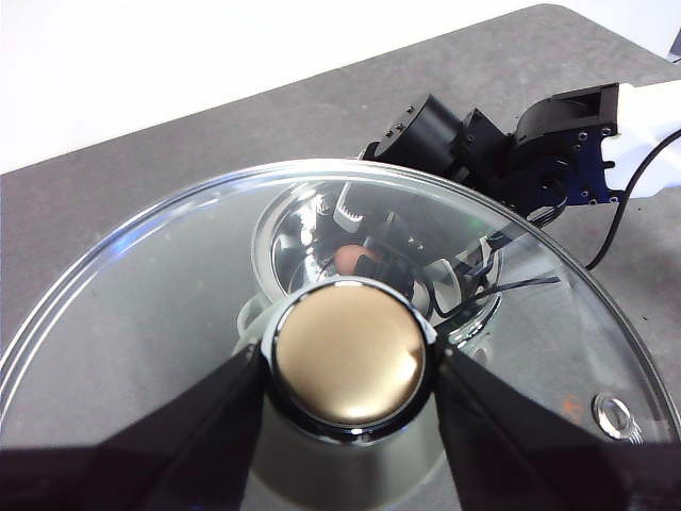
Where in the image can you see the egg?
[350,259]

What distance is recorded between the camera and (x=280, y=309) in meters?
0.124

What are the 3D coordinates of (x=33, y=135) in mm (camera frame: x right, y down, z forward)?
(-463, -177, 714)

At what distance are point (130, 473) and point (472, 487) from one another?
6.6 cm

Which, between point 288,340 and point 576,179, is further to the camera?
point 576,179

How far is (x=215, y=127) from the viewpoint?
818mm

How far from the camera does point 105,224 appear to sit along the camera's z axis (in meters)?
0.674

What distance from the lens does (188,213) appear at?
0.641 ft

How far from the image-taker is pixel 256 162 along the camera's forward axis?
0.751 m

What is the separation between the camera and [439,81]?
88.1cm

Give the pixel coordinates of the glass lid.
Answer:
(139, 309)

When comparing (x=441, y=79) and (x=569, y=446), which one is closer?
(x=569, y=446)

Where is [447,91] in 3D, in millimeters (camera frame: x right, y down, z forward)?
(176, -294, 862)

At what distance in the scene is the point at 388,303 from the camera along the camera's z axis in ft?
0.411

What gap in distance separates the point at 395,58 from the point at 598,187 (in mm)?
686

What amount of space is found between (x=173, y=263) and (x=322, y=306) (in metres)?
0.099

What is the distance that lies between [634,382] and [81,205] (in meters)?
0.725

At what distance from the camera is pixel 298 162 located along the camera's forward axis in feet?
0.682
